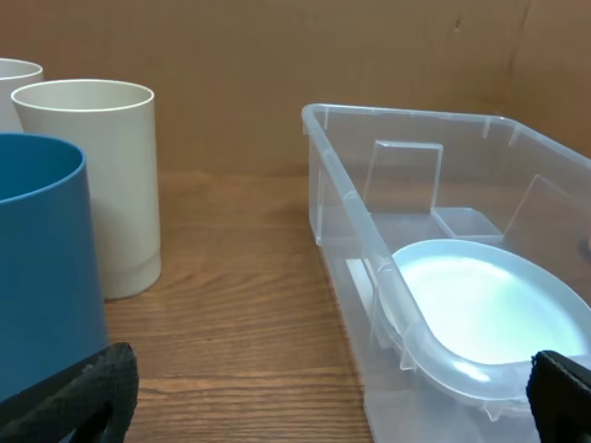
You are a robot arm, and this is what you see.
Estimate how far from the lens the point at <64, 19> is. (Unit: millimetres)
507 millimetres
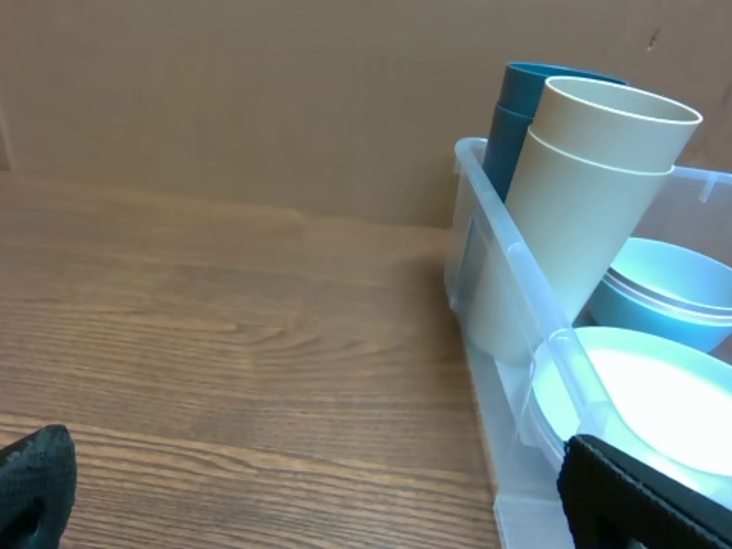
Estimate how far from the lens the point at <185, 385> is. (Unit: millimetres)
328 millimetres
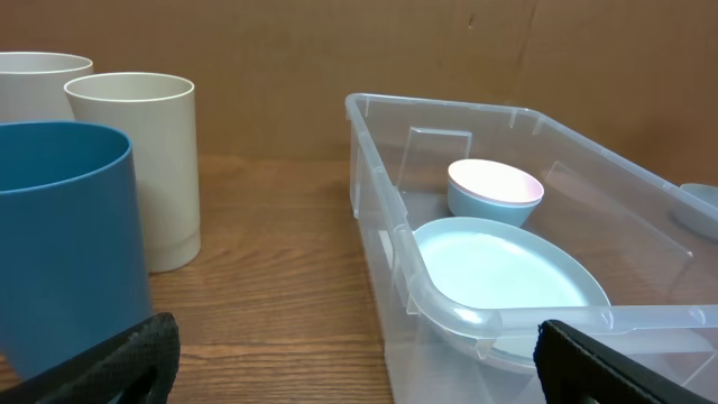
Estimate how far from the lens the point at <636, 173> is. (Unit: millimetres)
354 millimetres
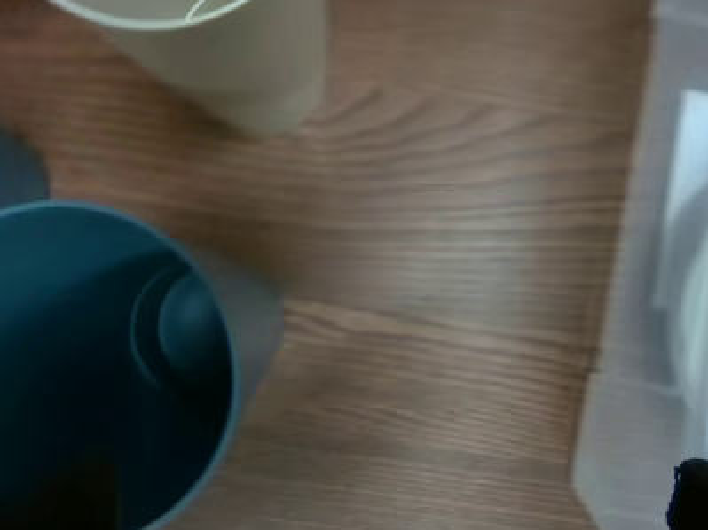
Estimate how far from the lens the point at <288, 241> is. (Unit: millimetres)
317 millimetres
